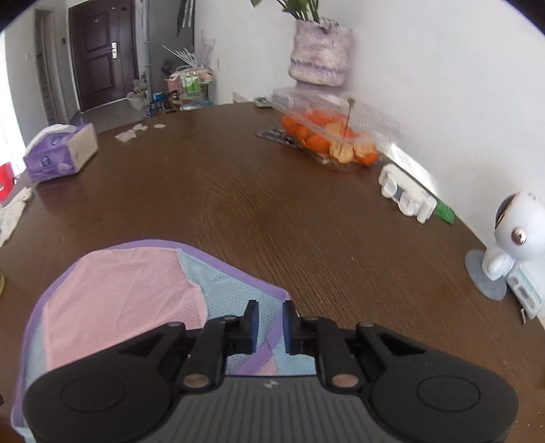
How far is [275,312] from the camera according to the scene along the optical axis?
0.697ft

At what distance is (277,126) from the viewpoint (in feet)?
1.607

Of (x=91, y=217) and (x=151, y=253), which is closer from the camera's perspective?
(x=151, y=253)

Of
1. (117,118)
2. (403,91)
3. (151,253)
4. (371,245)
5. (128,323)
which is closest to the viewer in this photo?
(128,323)

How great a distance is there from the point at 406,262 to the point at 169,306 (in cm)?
25.2

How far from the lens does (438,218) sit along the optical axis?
1.069ft

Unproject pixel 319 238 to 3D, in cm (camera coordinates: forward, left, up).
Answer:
(27.9, -5.3, 1.0)

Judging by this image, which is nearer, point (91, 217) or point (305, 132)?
point (91, 217)

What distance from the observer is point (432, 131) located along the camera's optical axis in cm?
34.5

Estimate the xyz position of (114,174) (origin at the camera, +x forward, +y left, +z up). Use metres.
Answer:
(0.351, 0.261, 0.120)

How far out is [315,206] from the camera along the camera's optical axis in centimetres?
31.5

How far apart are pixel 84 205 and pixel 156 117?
34.9cm

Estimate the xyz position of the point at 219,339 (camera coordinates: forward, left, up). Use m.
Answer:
(0.078, 0.017, -0.030)

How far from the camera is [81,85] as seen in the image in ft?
8.857

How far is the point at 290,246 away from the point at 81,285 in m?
0.229

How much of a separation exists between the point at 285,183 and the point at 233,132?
7.99 inches

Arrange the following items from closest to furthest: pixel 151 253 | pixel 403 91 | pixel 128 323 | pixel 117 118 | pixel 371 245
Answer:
1. pixel 128 323
2. pixel 151 253
3. pixel 371 245
4. pixel 403 91
5. pixel 117 118

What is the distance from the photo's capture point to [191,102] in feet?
5.346

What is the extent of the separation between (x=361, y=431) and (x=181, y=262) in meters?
0.231

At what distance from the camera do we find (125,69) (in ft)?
9.634

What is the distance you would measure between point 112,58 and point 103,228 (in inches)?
181.92

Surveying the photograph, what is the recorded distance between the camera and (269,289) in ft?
0.749
